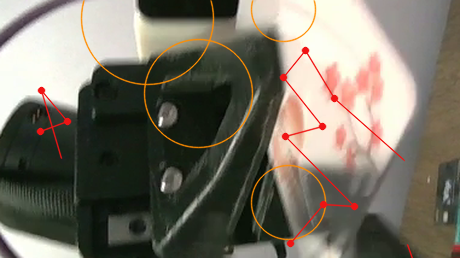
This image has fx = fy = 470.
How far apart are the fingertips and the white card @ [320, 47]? That's about 4.0 cm.
